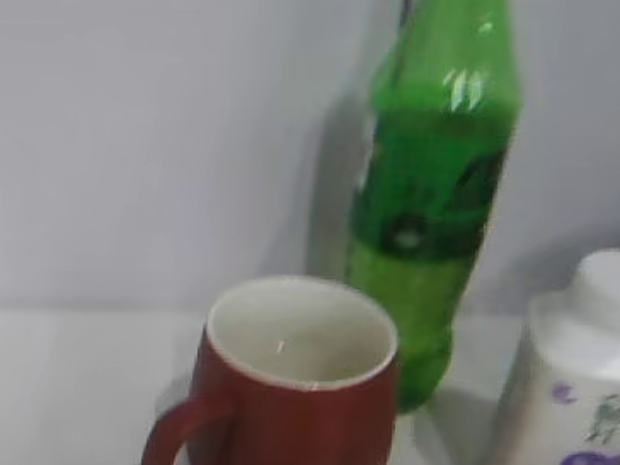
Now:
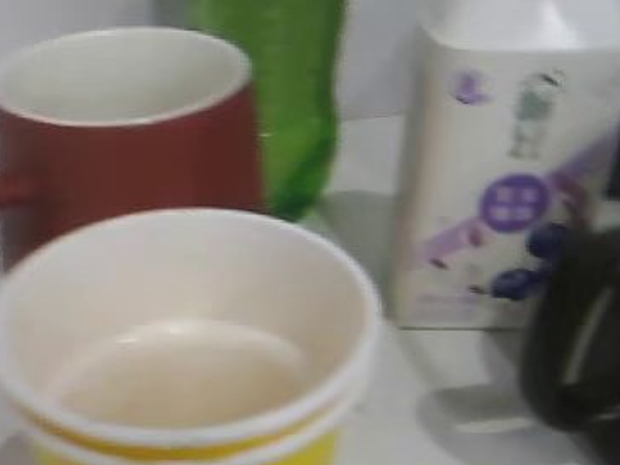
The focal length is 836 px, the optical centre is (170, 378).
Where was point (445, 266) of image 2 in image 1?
out of view
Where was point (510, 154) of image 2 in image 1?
[586, 439]
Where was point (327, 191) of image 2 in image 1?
[438, 388]
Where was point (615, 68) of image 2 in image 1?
out of view
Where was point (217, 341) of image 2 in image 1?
out of view
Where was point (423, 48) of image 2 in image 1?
[530, 354]
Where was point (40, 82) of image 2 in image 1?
[241, 316]
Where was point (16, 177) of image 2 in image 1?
[219, 402]
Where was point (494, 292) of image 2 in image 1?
out of view
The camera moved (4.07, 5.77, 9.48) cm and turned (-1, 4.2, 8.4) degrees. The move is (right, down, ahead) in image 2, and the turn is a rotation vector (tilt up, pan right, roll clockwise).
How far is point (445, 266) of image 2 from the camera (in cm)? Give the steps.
Same point in image 1: out of view, so can't triangulate
Estimated depth: about 25.9 cm
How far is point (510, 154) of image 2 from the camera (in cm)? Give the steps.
Same point in image 1: (586, 439)
Lens distortion: small
With the camera's turn undone = (586, 439) rotated by (1, -4.2, -8.4) degrees = (515, 368)
Parallax in y = 368 - 154 = 214 px
Pixels from centre = 368 - 378 = -10 px
Depth = (focal length * move down - pixels from centre * move ahead) / parallax = (836 * 5.77 - (-10) * 9.48) / 214 = (4823.72 - (-94.8)) / 214 = 4918.52 / 214 = 23.0 cm
